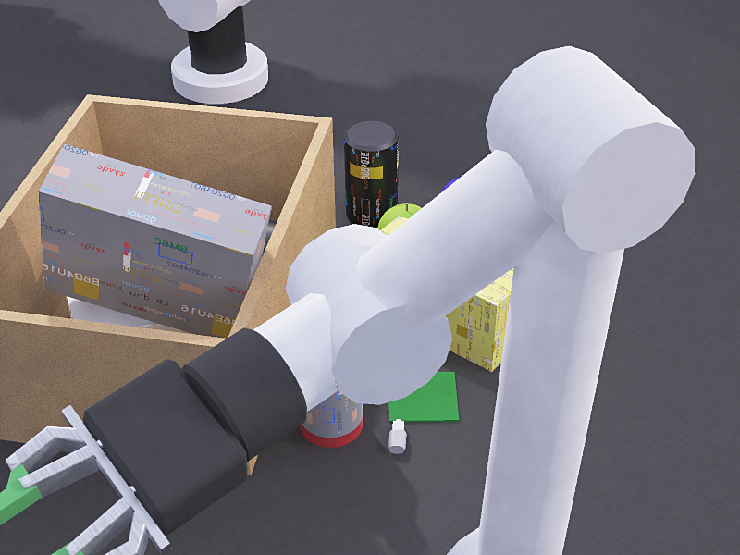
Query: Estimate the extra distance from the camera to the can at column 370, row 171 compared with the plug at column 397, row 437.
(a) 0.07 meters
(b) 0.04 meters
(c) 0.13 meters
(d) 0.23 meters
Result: (d)
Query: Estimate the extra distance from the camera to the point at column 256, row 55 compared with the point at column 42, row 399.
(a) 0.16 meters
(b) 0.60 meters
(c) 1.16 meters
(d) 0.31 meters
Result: (b)
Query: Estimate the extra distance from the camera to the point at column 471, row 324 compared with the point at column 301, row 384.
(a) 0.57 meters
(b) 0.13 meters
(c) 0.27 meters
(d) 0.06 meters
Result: (a)
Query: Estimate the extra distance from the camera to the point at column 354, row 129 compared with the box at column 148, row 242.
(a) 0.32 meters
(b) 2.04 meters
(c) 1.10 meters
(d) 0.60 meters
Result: (a)
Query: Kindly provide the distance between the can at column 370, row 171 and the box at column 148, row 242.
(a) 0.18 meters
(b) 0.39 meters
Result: (b)
